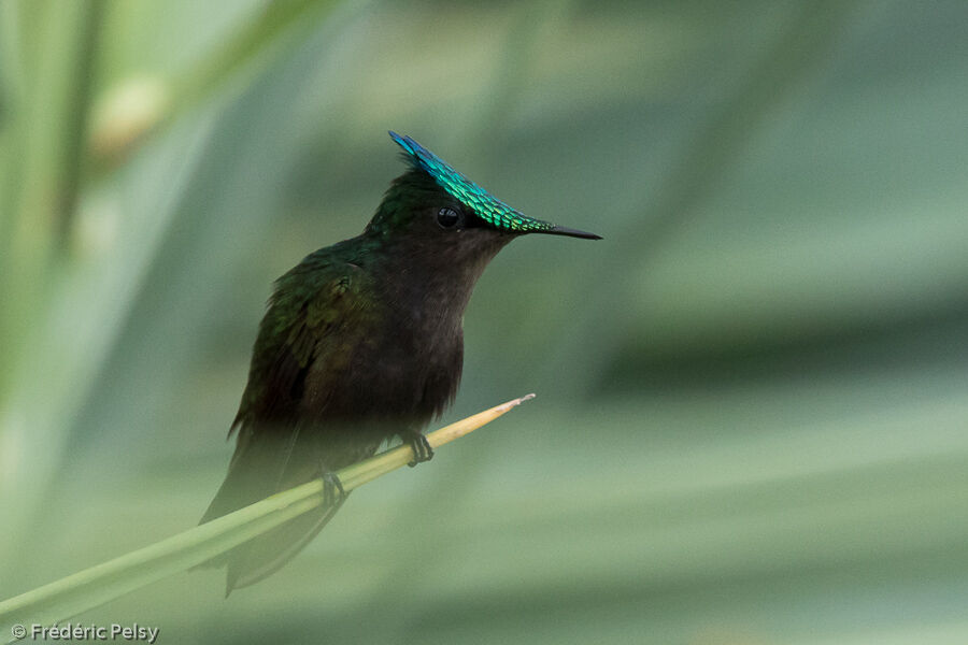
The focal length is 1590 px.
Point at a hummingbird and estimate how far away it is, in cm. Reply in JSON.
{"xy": [363, 347], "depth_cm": 22.1}
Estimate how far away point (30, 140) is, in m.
0.200
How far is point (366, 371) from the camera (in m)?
0.219
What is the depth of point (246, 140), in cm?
25.0
